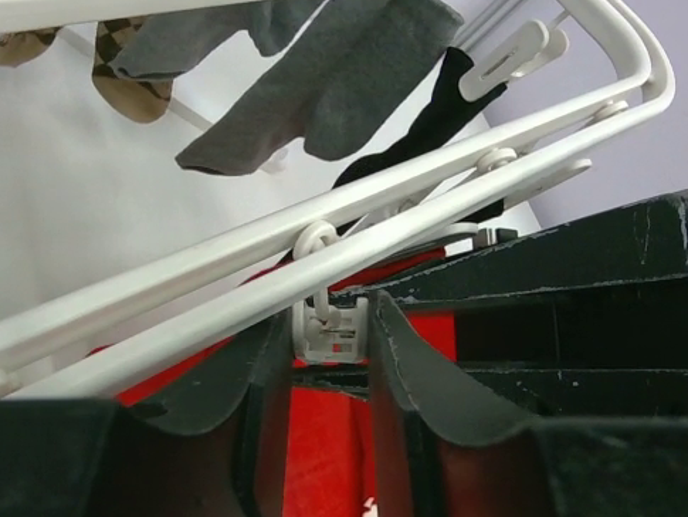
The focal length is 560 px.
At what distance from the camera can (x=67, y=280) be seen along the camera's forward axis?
49.1 centimetres

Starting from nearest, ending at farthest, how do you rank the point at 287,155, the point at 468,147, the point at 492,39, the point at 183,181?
the point at 468,147 < the point at 183,181 < the point at 287,155 < the point at 492,39

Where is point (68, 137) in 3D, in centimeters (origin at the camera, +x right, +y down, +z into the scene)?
(-28.0, -12.3, 54.7)

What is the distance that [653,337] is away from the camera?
0.151m

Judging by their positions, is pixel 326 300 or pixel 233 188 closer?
pixel 326 300

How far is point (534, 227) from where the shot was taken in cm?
96.9

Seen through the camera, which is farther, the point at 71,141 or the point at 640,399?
the point at 71,141

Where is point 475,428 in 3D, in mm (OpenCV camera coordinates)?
(15, 20, 66)

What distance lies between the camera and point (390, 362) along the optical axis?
9.8cm

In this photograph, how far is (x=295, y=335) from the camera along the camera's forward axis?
13.3 centimetres

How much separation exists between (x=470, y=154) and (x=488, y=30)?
990mm

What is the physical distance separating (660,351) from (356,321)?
0.270 feet

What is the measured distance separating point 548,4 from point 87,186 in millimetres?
826

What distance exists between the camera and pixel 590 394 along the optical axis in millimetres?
150

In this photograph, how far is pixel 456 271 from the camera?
172 mm

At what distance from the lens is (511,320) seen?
0.609 feet

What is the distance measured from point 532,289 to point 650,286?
0.097ft

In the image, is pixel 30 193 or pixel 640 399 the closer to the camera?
pixel 640 399

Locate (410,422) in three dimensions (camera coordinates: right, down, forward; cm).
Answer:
(0.8, 2.0, 7.0)

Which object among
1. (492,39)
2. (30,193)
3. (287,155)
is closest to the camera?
(30,193)

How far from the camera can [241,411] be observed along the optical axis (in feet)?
0.252

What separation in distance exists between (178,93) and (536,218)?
0.677m
